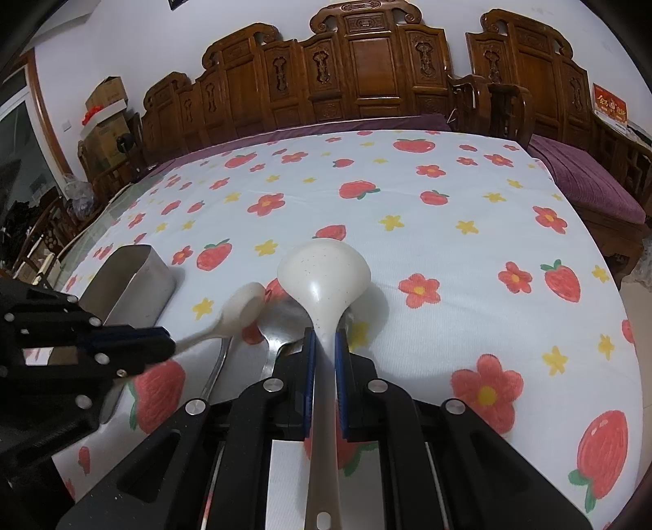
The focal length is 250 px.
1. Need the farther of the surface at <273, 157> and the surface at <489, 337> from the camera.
The surface at <273, 157>
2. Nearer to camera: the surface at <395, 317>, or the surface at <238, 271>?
The surface at <395, 317>
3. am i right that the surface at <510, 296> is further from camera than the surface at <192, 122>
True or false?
False
